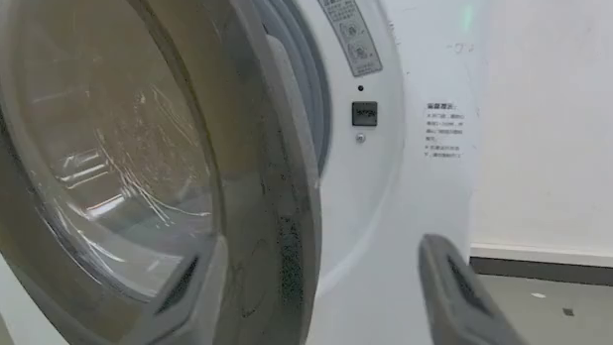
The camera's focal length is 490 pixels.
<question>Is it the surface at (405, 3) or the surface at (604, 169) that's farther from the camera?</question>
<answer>Measured from the camera, the farther of the surface at (405, 3) and the surface at (604, 169) is the surface at (604, 169).</answer>
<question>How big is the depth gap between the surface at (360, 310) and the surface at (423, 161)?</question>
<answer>From the camera, the surface at (360, 310) is more distant than the surface at (423, 161) by 7.7cm.</answer>
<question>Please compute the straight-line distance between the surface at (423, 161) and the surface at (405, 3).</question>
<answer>The estimated distance from the surface at (405, 3) to the surface at (423, 161) is 12.5cm.</answer>
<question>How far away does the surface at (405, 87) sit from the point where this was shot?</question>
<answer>Relative to the camera, the surface at (405, 87) sits at a depth of 40.1cm.</answer>
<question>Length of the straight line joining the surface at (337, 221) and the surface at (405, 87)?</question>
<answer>As the crow flies, the surface at (337, 221) to the surface at (405, 87) is 15.0cm.</answer>
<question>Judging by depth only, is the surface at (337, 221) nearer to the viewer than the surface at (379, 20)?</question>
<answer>nope</answer>
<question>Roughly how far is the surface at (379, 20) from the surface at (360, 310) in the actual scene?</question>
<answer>The surface at (379, 20) and the surface at (360, 310) are 28.0cm apart.</answer>
